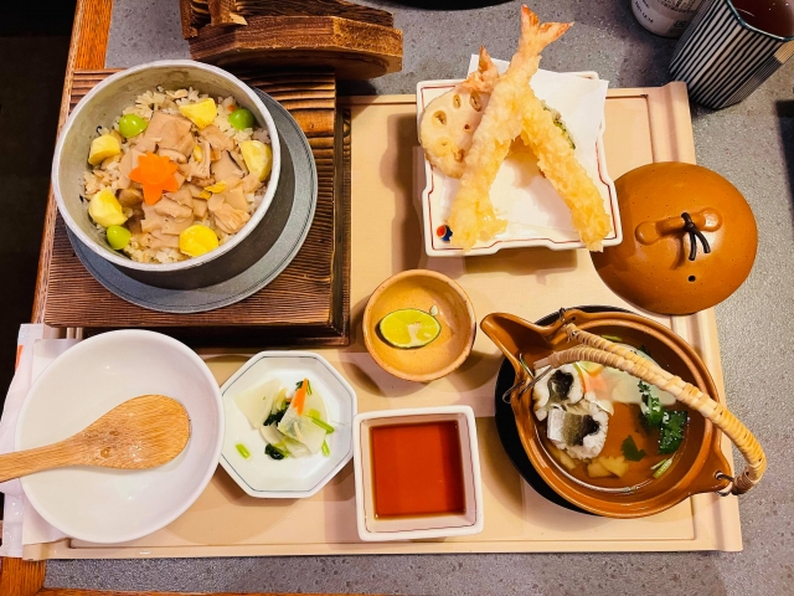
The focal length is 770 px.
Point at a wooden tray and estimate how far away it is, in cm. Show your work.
Pixel: (472, 381)
Opposite edges: (25, 555), (690, 148)
Apparent span = √((690 − 25)² + (555 − 148)²) = 780 px
True span ≈ 50.8 cm
Depth = focal length × true span ÷ apparent span = 770 × 50.8 ÷ 780 = 50.1 cm
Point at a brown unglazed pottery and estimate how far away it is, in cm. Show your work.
Pixel: (666, 356)
Opposite edges: (490, 314), (713, 491)
Apparent span = √((713 − 490)² + (491 − 314)²) = 285 px
True span ≈ 16.2 cm
Depth = focal length × true span ÷ apparent span = 770 × 16.2 ÷ 285 = 43.8 cm
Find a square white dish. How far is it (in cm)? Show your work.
Pixel: (524, 175)
Opposite edges: (424, 247), (603, 118)
Apparent span = √((603 − 424)² + (247 − 118)²) = 221 px
True span ≈ 14.1 cm
Depth = focal length × true span ÷ apparent span = 770 × 14.1 ÷ 221 = 49.1 cm
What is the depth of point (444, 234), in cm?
48.4
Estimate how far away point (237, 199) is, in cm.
43.7
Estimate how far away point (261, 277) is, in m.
0.45
